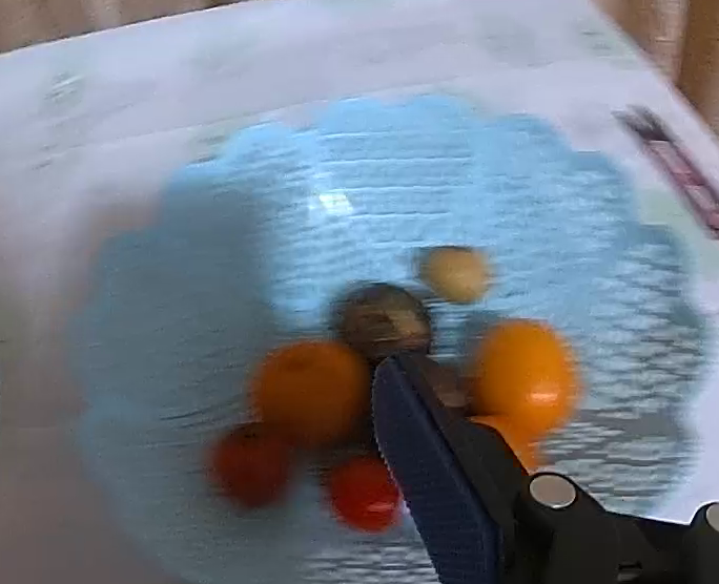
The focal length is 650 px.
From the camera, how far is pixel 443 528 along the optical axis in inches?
3.57

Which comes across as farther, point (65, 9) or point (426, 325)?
point (65, 9)

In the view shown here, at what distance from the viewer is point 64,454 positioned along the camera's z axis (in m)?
0.24

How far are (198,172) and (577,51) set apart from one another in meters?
0.27

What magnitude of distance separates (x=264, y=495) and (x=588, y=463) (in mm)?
107

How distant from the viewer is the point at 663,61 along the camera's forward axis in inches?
29.31

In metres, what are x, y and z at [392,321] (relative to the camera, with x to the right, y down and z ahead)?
(0.012, 0.011, 0.235)

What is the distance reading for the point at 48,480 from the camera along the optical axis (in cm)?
22.8

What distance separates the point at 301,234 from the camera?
0.916ft

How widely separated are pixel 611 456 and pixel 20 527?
0.703ft

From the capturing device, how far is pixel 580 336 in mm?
240

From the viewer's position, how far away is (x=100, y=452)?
0.593 feet

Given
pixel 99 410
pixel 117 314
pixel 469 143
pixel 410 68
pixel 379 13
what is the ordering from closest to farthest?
pixel 99 410, pixel 117 314, pixel 469 143, pixel 410 68, pixel 379 13

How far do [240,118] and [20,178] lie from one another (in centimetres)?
13.8

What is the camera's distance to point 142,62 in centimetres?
39.4

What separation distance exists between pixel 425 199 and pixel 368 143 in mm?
35

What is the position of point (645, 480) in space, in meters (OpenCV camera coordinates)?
(0.088, 0.057, 0.174)

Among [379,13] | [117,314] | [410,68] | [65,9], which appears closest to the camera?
[117,314]

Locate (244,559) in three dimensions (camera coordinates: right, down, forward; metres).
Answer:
(-0.030, 0.080, 0.180)

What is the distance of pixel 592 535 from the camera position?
7.7cm

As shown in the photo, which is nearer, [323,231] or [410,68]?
[323,231]

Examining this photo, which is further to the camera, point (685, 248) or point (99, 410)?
point (685, 248)
